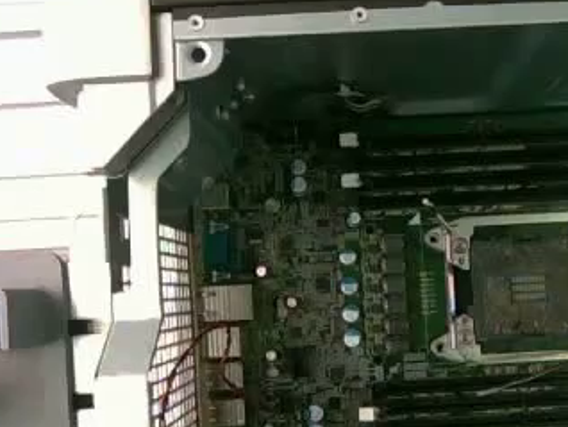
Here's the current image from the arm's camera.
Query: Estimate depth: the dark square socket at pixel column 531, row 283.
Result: approx. 34.5 cm
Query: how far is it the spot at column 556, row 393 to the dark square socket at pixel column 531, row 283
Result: approx. 5.8 cm
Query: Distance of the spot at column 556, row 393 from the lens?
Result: approx. 33.7 cm
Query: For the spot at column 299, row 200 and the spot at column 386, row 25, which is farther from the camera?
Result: the spot at column 299, row 200
